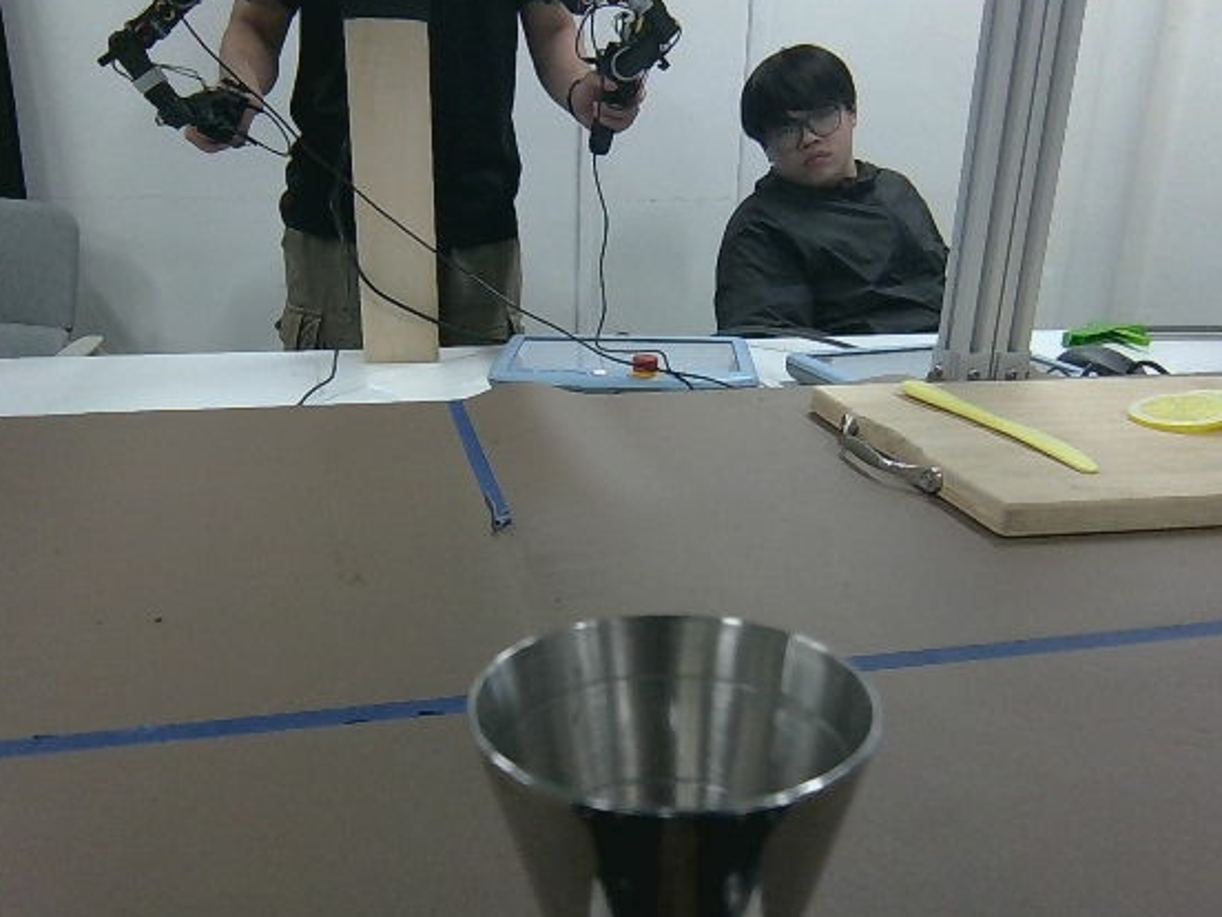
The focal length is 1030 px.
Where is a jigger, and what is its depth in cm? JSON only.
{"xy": [634, 838], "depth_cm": 15.9}
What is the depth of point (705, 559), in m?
0.462
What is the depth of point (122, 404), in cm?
108.7
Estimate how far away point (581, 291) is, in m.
2.645
